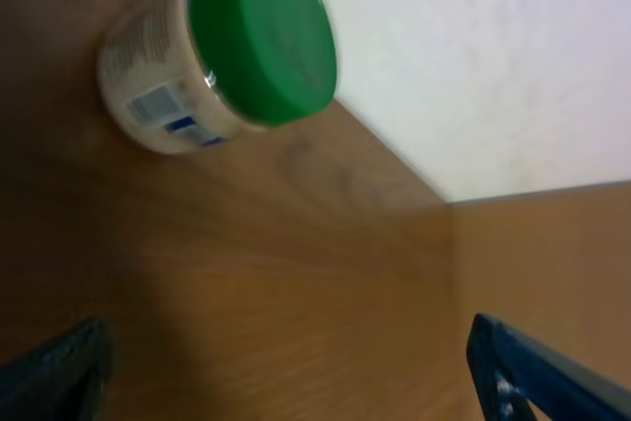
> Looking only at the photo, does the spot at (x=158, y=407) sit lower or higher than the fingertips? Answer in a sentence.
In the photo, the spot at (x=158, y=407) appears lower than the fingertips.
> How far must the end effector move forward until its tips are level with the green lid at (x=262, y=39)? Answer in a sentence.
Projected onto the approach axis, the distance from the fingertips to the green lid at (x=262, y=39) comes to 6.5 cm.
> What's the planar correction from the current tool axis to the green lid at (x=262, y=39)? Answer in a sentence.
Aligning the claw with the green lid at (x=262, y=39) in the gripper frame takes 0.7 cm left and 7.0 cm up.
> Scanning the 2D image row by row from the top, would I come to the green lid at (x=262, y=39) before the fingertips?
Yes.
